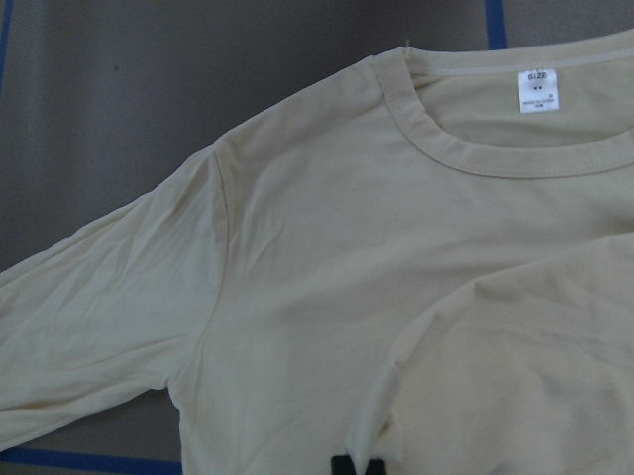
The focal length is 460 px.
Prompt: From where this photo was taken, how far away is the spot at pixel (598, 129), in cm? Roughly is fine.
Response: 25 centimetres

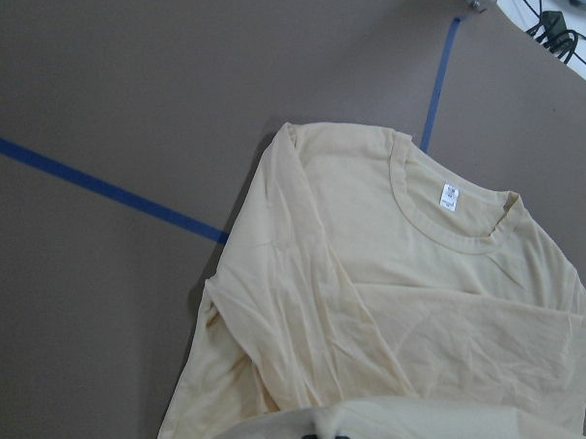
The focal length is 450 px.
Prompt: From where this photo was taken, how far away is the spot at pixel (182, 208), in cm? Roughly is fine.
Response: 36 centimetres

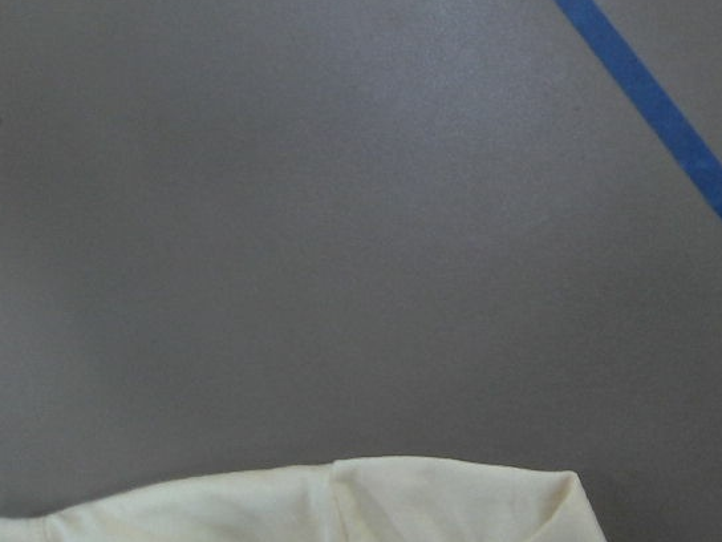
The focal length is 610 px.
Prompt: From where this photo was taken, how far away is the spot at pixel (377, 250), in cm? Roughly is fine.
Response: 22 centimetres

